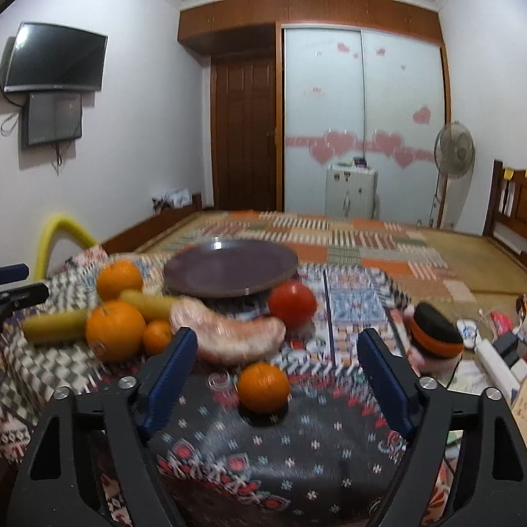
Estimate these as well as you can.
If my eyes are on the black-and-orange plush @ x=437, y=335 and I'm where the camera is, should I glance left or right to spot the red tomato @ x=292, y=304?
Answer:
Left.
Taking horizontal pixel position as a number rising toward the right, does the black-and-orange plush @ x=437, y=335 score lower than the red tomato @ x=292, y=304?
Answer:
No.
